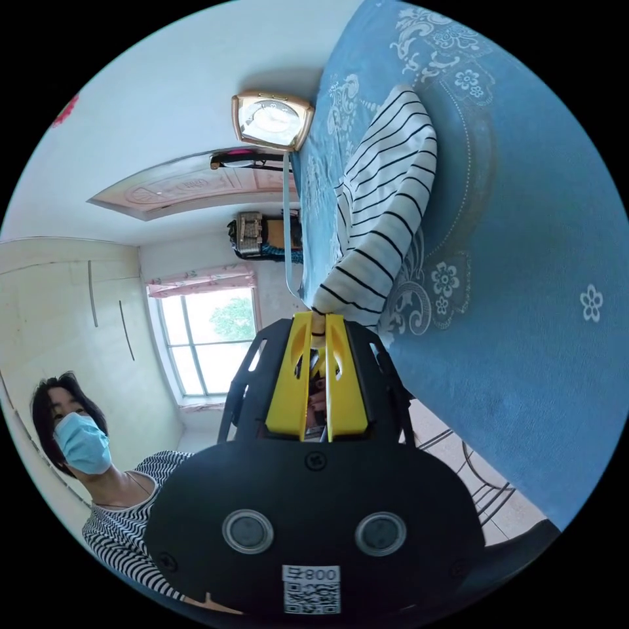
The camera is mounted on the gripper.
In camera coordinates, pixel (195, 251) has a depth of 147.9 in.
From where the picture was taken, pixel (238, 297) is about 181.6 in away.
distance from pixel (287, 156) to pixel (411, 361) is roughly 68.1 in
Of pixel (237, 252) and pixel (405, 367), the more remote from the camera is pixel (237, 252).
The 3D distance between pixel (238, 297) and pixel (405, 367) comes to 192.5 in.
